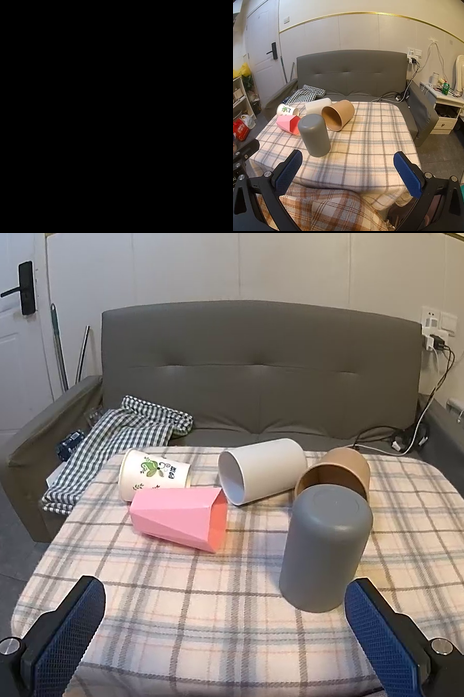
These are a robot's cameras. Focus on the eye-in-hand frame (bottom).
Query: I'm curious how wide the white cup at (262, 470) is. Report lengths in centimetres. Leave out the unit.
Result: 6.9
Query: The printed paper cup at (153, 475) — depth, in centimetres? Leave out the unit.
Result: 37.0
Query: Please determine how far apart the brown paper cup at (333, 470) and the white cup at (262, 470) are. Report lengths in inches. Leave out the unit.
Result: 3.3
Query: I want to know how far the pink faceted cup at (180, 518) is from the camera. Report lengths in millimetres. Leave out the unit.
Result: 313
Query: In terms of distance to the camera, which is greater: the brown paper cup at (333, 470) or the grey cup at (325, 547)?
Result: brown paper cup
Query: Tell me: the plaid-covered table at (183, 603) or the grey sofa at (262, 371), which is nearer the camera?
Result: plaid-covered table
